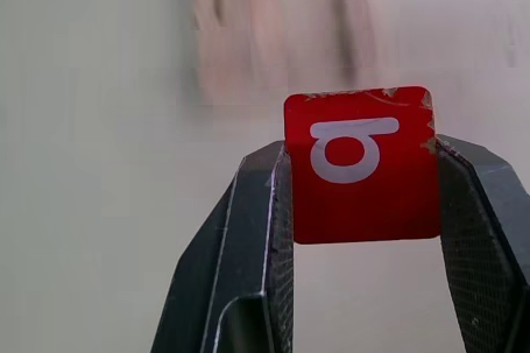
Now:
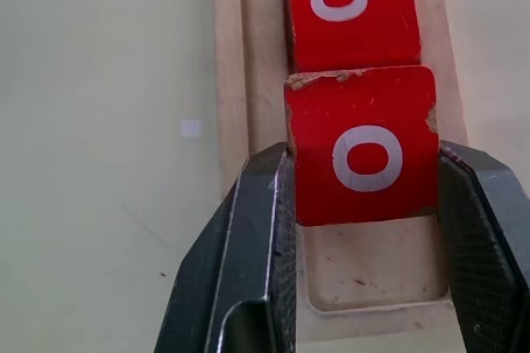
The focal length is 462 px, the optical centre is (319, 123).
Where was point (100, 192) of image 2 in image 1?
[93, 8]
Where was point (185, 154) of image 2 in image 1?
out of view
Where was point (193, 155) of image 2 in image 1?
out of view
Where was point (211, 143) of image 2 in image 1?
out of view
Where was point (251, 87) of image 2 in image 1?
out of view
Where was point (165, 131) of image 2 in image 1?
out of view
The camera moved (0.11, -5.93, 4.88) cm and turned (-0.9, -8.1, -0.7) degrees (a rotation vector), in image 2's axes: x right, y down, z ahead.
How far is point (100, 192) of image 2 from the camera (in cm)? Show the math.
In image 1: (93, 8)
Lens distortion: small
With the camera's turn undone = (93, 8) rotated by (0.9, 8.1, 0.7) degrees = (170, 5)
Disparity in y = 5 − 192 = -187 px
Pixels from centre = 5 − 123 = -118 px
Depth = (focal length × move down − pixels from centre × move ahead) ÷ disparity = (462 × (-5.93) − (-118) × 4.88) ÷ (-187) = (-2739.66 − (-575.84)) ÷ (-187) = -2163.82 ÷ (-187) = 11.6 cm
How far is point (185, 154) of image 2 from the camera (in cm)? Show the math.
In image 1: out of view, so can't triangulate
Depth by eye ≈ 11.5 cm
